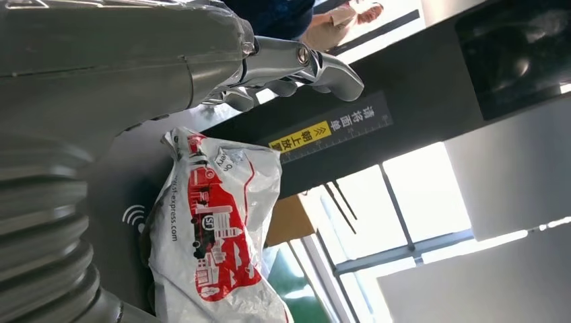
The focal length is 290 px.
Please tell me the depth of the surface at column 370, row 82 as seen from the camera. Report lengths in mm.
~370 millimeters

